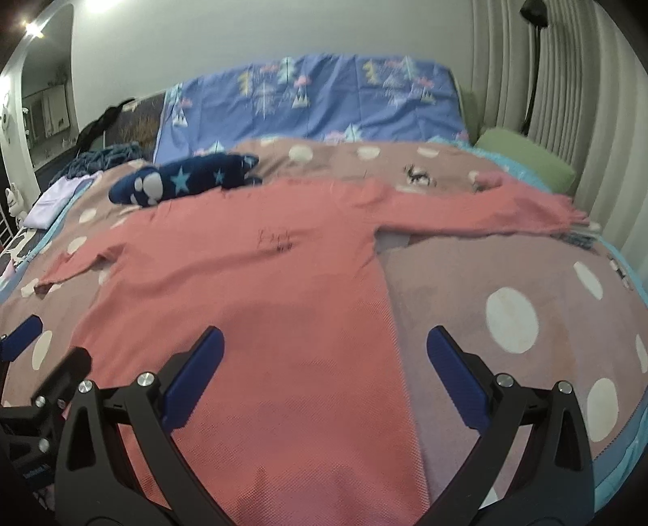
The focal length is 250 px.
From where the picture was taken, the point at (210, 291) is about 23 centimetres away.
From where the picture was taken, the point at (501, 362) is about 16 centimetres away.
From where the picture was taken, the point at (348, 336) is about 19 centimetres away.
From where the picture was taken, the point at (461, 369) is about 7 centimetres away.
From where the picture was taken, the point at (466, 155) is about 65 centimetres away.
From where the picture was taken, the point at (517, 349) is about 16 centimetres away.
